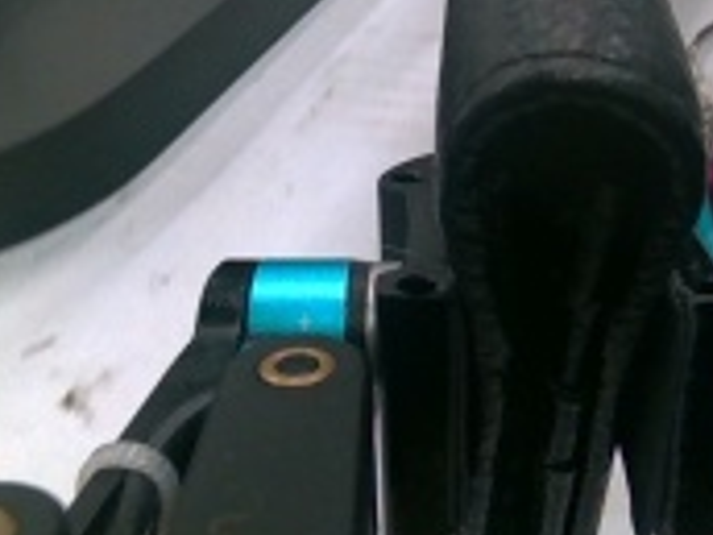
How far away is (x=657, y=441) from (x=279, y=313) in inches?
1.50

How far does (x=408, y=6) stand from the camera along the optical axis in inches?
13.48

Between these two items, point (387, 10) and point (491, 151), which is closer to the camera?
point (491, 151)

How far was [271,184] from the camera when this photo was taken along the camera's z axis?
0.27 meters

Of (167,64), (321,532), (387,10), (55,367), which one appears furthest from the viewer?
(387,10)

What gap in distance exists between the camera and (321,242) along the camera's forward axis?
0.812 feet

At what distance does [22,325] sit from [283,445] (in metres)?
0.19

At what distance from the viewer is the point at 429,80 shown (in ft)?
0.99

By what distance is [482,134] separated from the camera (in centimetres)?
6.9

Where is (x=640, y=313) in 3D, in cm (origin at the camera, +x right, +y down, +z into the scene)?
(2.5, 0.4, 7.7)

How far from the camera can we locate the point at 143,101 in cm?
27.1

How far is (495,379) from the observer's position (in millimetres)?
82

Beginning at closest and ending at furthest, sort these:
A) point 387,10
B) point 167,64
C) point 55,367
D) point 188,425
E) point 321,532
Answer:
point 321,532
point 188,425
point 55,367
point 167,64
point 387,10

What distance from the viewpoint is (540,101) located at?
6.6 cm

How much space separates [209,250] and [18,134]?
0.09 meters

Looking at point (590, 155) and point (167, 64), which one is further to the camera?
point (167, 64)

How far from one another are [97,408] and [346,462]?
0.16 metres

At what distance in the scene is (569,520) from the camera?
0.09 meters

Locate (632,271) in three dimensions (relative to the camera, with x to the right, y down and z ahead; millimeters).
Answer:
(24, 0, 75)

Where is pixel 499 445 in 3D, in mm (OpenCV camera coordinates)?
(14, 17, 85)

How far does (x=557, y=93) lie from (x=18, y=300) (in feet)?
0.68

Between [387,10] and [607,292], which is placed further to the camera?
[387,10]

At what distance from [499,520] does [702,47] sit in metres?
0.26
